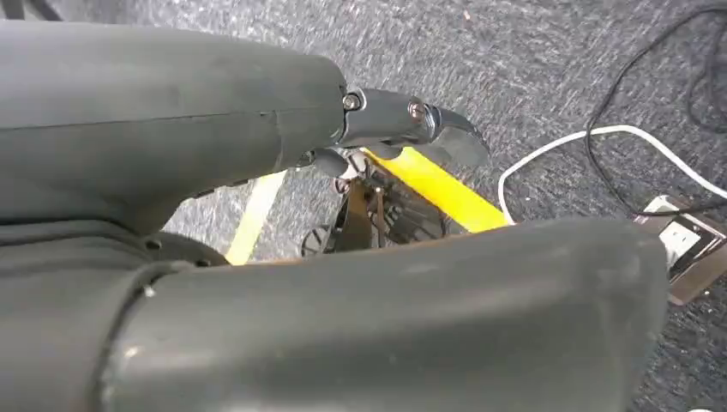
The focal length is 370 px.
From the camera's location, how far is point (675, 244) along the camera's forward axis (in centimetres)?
42.5

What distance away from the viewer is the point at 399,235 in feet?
1.803
